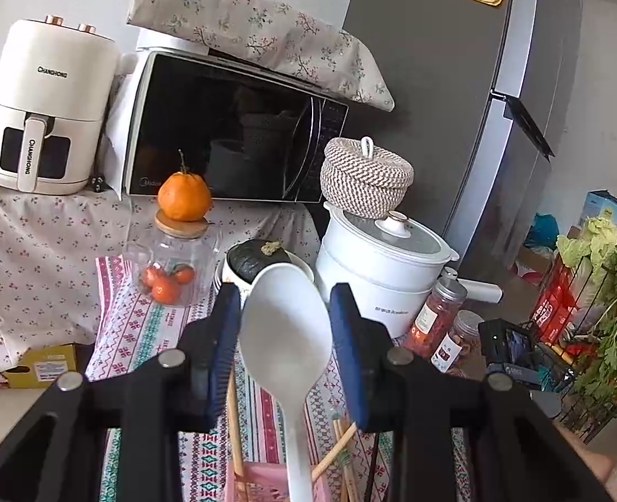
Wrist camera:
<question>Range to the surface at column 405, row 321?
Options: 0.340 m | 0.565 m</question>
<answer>0.565 m</answer>
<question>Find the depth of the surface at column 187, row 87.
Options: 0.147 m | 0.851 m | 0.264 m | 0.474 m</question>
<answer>0.474 m</answer>
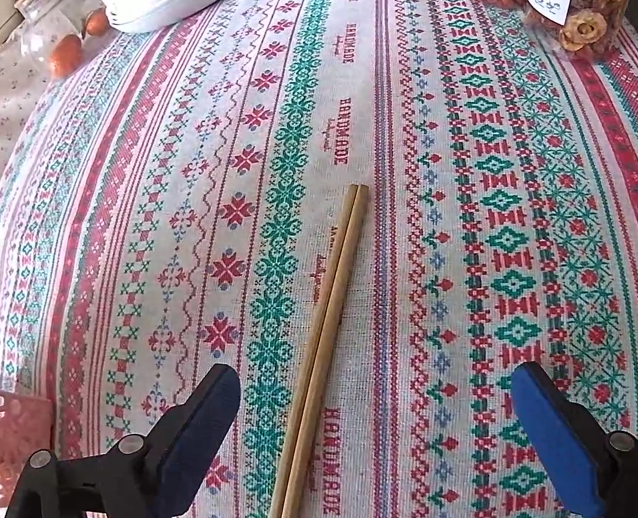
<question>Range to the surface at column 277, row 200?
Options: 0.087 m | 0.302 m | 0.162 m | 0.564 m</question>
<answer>0.162 m</answer>
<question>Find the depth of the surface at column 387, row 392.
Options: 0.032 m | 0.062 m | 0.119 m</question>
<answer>0.119 m</answer>
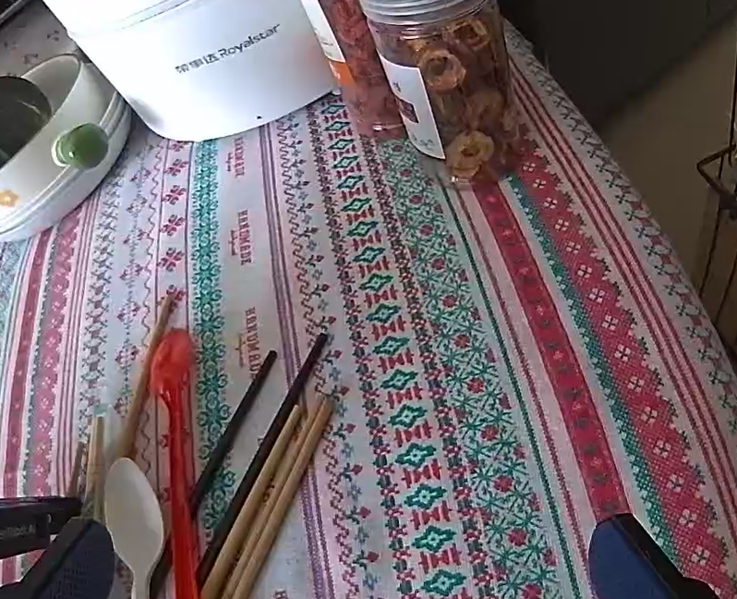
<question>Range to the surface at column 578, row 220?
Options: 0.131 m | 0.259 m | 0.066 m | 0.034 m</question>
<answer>0.259 m</answer>
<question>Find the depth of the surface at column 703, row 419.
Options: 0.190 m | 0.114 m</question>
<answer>0.190 m</answer>
